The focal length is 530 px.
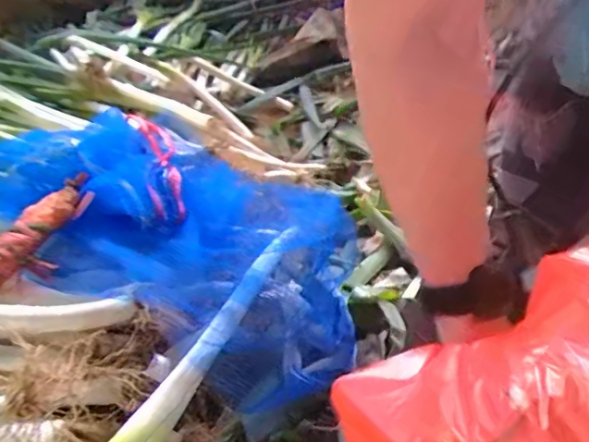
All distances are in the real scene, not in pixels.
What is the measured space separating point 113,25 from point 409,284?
1278 millimetres

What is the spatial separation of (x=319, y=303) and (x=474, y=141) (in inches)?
12.86

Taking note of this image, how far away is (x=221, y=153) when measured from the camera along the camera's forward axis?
28.99 inches

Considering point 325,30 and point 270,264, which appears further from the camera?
point 325,30

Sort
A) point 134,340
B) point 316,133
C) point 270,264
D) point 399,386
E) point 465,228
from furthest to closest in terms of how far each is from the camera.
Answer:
point 316,133, point 270,264, point 134,340, point 465,228, point 399,386

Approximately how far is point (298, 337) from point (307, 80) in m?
0.833

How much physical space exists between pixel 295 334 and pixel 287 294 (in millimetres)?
47

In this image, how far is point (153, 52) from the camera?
1316 mm

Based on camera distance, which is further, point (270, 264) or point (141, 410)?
point (270, 264)

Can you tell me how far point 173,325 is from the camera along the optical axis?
496 mm

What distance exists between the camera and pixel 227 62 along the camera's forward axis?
144.6 cm

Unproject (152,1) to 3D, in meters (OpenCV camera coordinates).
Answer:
(-0.442, -0.682, 1.651)

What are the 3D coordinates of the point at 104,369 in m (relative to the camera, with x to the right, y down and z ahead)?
(-0.159, 0.125, 0.450)

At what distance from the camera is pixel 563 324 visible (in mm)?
213

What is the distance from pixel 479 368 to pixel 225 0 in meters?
1.951

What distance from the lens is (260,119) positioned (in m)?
1.121

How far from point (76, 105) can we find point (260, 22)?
2.801 ft

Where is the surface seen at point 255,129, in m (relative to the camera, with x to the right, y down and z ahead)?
(-0.079, -0.187, 1.087)

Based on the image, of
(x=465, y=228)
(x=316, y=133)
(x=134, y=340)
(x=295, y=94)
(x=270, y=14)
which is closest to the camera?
(x=465, y=228)

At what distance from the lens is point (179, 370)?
0.446 metres

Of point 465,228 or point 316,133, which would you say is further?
point 316,133

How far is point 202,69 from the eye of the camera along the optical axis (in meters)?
1.344

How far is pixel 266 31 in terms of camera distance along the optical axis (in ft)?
5.587
